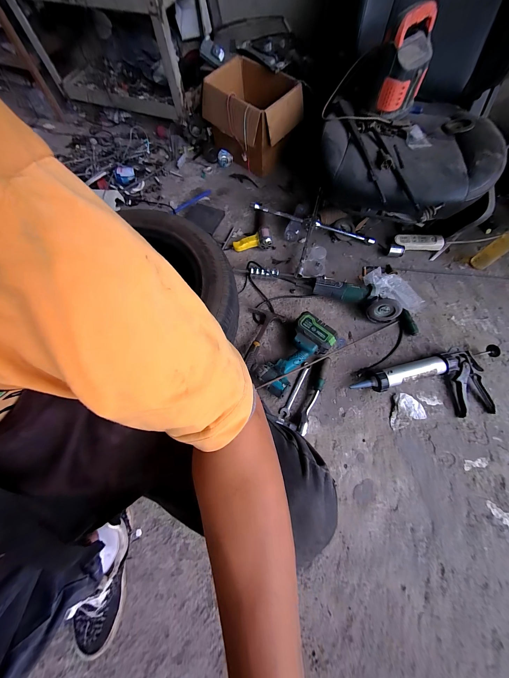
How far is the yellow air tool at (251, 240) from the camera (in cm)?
90.9
